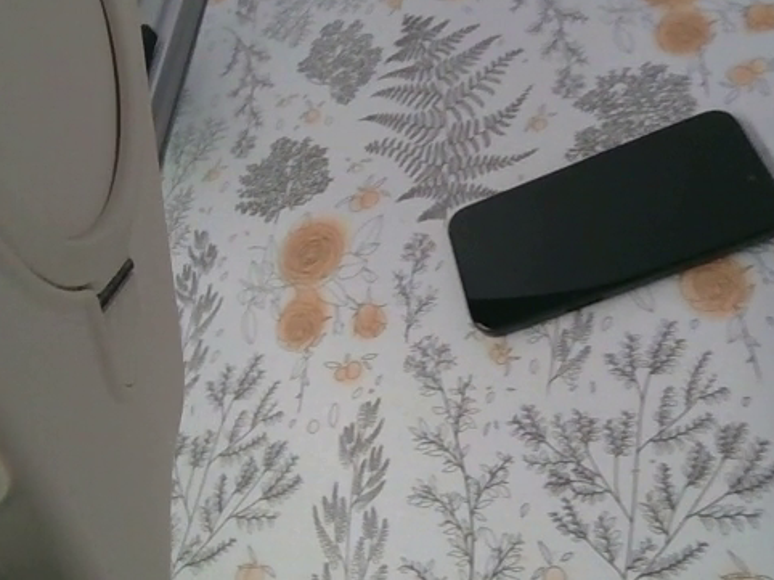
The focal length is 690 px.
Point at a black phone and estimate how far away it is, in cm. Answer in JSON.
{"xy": [670, 200], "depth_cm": 31.4}
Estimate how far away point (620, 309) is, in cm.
30.7
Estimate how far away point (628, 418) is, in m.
0.28
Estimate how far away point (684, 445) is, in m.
0.27
